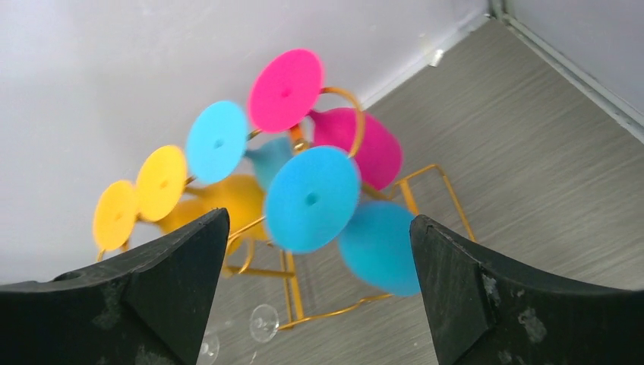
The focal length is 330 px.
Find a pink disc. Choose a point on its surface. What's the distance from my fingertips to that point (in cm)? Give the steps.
Where the fingertips would meet: at (317, 220), depth ≈ 14.9 cm
Pink disc: at (287, 87), depth ≈ 26.8 cm
Ahead = object depth - fingertip depth = 26.8 - 14.9 = 11.9 cm
Right of the fingertips ≈ -2.7 cm
Down from the fingertips ≈ -9.5 cm
Total distance = √(ahead² + right² + down²) = √(11.9² + (-2.7)² + (-9.5)²) = 15.5 cm
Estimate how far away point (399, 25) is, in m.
0.574
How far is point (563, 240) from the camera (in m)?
0.411
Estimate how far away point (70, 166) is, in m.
0.575
